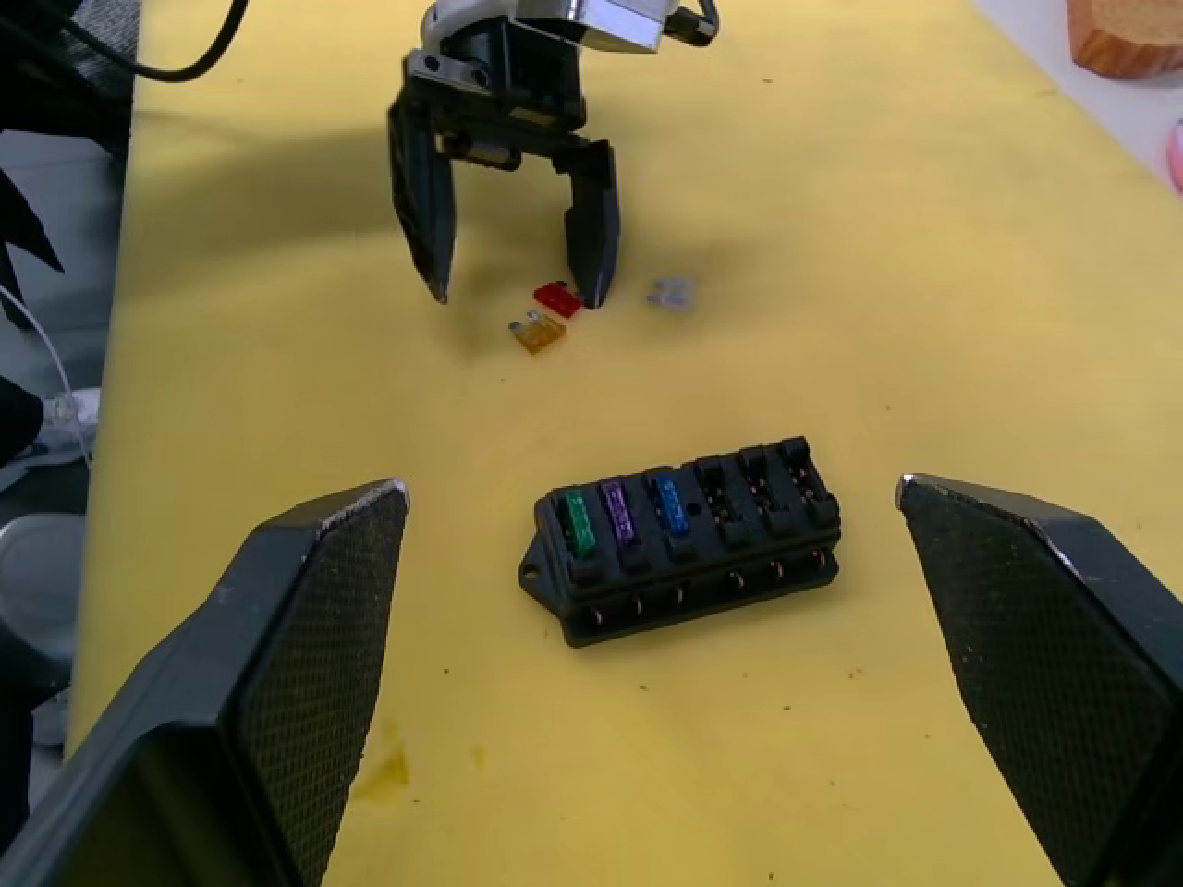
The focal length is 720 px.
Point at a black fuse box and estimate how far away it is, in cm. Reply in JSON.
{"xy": [662, 546], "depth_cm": 21.8}
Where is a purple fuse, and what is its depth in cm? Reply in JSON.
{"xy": [614, 494], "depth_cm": 22.1}
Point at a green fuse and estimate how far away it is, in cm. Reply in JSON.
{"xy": [581, 525], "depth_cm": 21.5}
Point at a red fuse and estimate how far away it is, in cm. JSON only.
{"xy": [557, 296], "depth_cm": 30.5}
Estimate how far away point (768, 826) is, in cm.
20.4
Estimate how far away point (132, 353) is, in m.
0.28
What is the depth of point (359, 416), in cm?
27.0
